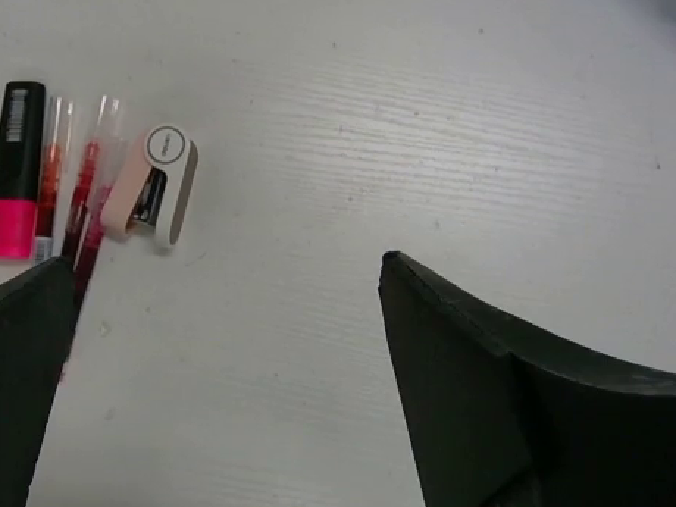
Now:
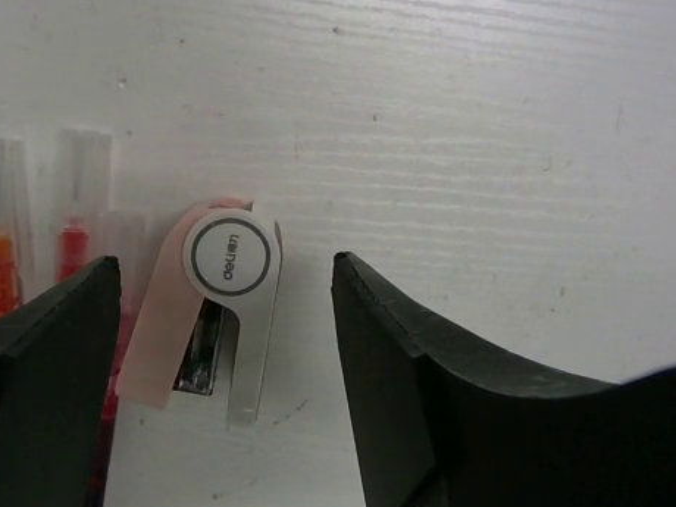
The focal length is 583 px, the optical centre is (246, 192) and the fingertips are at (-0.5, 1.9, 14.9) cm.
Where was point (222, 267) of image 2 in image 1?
[161, 149]
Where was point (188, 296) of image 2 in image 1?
[144, 166]
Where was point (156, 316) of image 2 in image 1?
[125, 179]
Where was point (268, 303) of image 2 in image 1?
[181, 168]
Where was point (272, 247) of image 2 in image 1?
[186, 140]
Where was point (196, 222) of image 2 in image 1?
[152, 128]
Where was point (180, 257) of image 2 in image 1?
[142, 146]
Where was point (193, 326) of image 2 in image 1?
[143, 184]
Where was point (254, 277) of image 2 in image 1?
[176, 154]
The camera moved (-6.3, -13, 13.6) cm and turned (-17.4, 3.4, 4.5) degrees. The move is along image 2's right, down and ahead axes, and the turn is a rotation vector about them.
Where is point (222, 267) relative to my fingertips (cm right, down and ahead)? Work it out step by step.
Match in image 1: (161, 149)
Lens distortion: small
Corrected for the turn = (161, 149) rotated by (17.4, -3.4, -4.5) degrees = (107, -31)
Disparity in y = -31 − 267 = -298 px
Pixels from centre = -31 − 192 = -223 px
Depth = (focal length × move down − pixels from centre × move ahead) / disparity = (583 × (-13) − (-223) × 13.6) / (-298) = (-7579 − (-3032.8)) / (-298) = -4546.2 / (-298) = 15.3 cm
Right of the camera = (x − centre x) × depth / focal length = (222 − 246) × 15.3 / 583 = -0.6 cm
Down from the camera = (y − centre y) × depth / focal length = (267 − 192) × 15.3 / 583 = 2.0 cm
Offset = (right, down, depth) − fingertips = (-0.6, 2.0, 15.3) − (-0.5, 1.9, 14.9) = (-0.1, 0.1, 0.4) cm
Between the fingers? yes
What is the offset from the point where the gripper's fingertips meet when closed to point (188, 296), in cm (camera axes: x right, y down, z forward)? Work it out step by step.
Match in image 1: (144, 166)
Lens distortion: small
Corrected for the turn = (144, 166) rotated by (17.4, -3.4, -4.5) degrees = (91, -11)
Disparity in y = -11 − 296 = -307 px
Pixels from centre = -11 − 192 = -203 px
Depth = (focal length × move down − pixels from centre × move ahead) / disparity = (583 × (-13) − (-203) × 13.6) / (-307) = (-7579 − (-2760.8)) / (-307) = -4818.2 / (-307) = 15.7 cm
Right of the camera = (x − centre x) × depth / focal length = (188 − 246) × 15.7 / 583 = -1.6 cm
Down from the camera = (y − centre y) × depth / focal length = (296 − 192) × 15.7 / 583 = 2.8 cm
Offset = (right, down, depth) − fingertips = (-1.6, 2.8, 15.7) − (-0.5, 1.9, 14.9) = (-1.1, 0.9, 0.8) cm
Between the fingers? maybe
